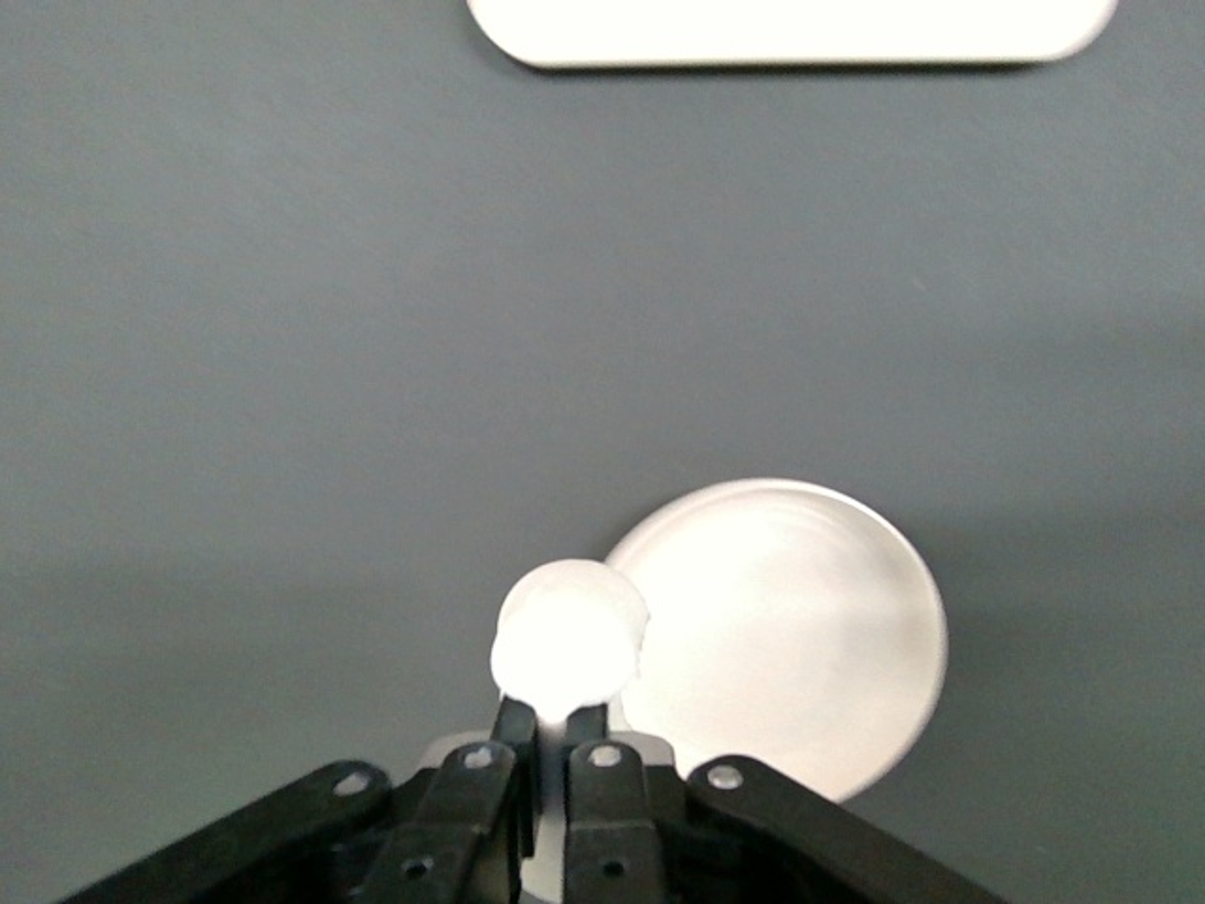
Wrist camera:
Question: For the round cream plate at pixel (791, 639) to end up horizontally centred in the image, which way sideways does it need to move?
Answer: left

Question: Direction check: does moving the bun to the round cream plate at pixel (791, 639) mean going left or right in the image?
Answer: right

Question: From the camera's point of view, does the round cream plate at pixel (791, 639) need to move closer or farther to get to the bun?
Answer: closer

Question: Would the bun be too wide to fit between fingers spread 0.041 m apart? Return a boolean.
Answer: false

